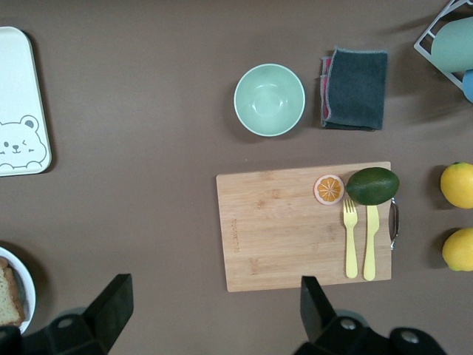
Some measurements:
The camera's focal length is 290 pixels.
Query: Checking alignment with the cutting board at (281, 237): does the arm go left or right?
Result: right
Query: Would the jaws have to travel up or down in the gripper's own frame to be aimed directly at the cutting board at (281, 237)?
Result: down
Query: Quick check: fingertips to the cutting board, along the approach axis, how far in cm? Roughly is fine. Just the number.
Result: 38
